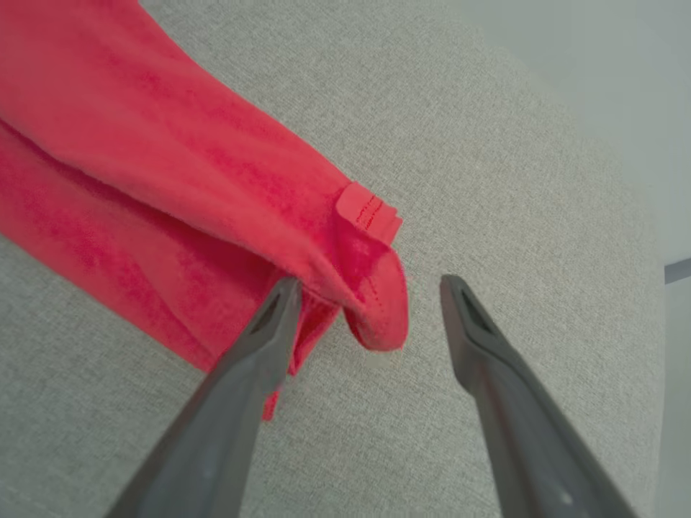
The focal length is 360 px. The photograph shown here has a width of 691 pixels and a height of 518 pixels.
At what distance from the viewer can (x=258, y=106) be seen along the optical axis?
0.20m

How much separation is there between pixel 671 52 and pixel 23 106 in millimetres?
737

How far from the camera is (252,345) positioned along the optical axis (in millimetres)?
77

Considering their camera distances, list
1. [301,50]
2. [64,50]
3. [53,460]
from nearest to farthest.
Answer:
1. [53,460]
2. [64,50]
3. [301,50]

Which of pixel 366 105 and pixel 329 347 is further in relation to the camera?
pixel 366 105

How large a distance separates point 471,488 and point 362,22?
30.4 cm

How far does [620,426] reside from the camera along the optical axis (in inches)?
9.20

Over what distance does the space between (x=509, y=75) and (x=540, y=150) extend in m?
0.09

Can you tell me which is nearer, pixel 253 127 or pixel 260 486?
pixel 260 486

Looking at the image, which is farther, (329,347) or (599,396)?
(599,396)

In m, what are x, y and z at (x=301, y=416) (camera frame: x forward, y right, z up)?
(0.162, -0.020, -0.071)

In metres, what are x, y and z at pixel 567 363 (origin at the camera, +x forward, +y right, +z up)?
(0.228, 0.145, -0.069)

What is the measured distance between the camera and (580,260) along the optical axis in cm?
26.6

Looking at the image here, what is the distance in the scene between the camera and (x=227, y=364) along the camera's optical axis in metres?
0.07

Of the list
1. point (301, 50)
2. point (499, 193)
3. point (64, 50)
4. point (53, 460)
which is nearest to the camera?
point (53, 460)

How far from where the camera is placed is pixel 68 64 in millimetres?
154

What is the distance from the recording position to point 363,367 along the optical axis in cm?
17.7

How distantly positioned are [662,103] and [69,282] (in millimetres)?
771

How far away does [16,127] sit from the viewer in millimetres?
140

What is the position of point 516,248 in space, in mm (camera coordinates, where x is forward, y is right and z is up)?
(240, 116, 7)

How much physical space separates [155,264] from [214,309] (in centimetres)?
3.1

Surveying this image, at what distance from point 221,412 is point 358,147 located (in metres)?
0.18

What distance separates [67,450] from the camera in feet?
0.44
